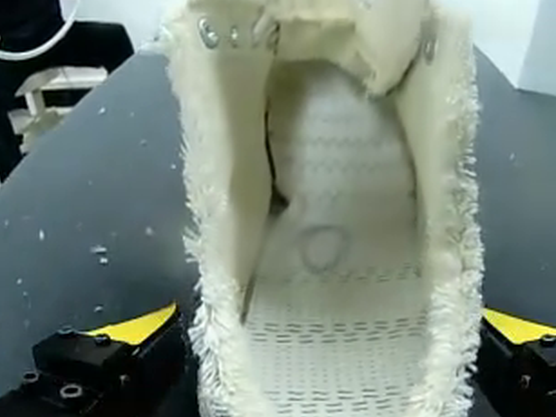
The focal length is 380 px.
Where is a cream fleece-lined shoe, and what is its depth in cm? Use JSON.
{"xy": [325, 84], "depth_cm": 18.3}
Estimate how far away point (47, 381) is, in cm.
5.8
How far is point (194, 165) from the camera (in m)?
0.095
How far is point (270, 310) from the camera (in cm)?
12.4
